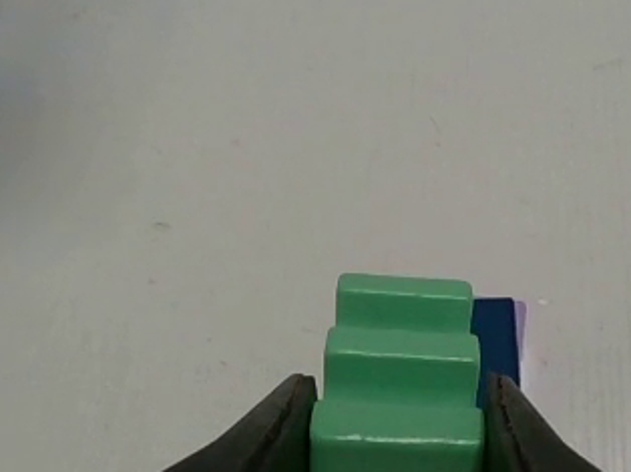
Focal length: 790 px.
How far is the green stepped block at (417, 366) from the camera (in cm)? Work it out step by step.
Actual span ≈ 2.9 cm
Edges: (326, 362), (477, 370)
Span in the image = √((477 - 326)² + (370 - 362)²) = 151 px
Depth = focal length · actual span / span in the image = 790 · 2.9 / 151 = 15.2 cm
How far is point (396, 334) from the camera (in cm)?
15.6
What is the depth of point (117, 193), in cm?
32.0
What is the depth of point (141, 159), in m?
0.329
